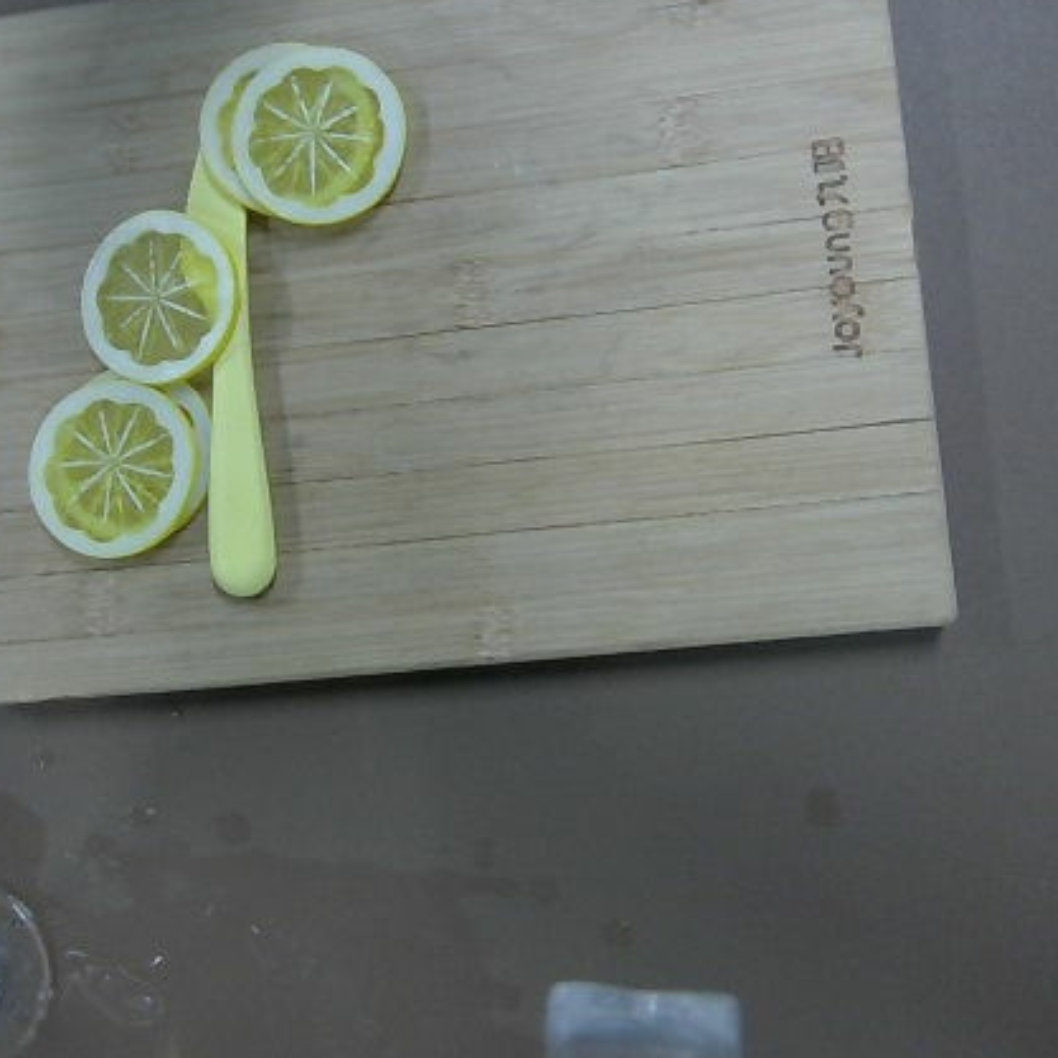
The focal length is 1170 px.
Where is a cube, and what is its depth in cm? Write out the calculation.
Pixel: (643, 1049)
Opposite edges: (546, 1051), (742, 1051)
Size in the image = 742 - 546 = 196 px
Real size ≈ 2.5 cm
Depth = focal length × real size / size in the image = 1170 × 2.5 / 196 = 14.9 cm
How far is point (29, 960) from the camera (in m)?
0.409
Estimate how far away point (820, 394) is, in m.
0.369
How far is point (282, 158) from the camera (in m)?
0.384
